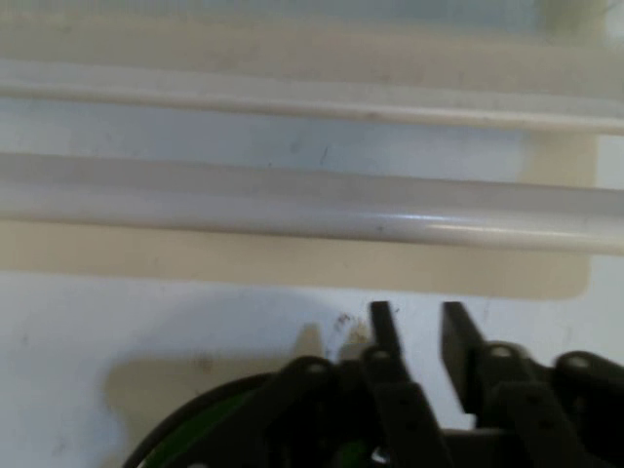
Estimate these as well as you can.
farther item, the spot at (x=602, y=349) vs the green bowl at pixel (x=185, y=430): The spot at (x=602, y=349)
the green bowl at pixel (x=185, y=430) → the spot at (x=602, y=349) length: 20.7 cm
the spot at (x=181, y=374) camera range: 29.1 cm
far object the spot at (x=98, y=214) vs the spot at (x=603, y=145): The spot at (x=603, y=145)
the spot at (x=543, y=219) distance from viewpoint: 19.1 cm
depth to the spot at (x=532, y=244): 19.2 cm
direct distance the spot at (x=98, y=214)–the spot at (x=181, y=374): 12.7 cm
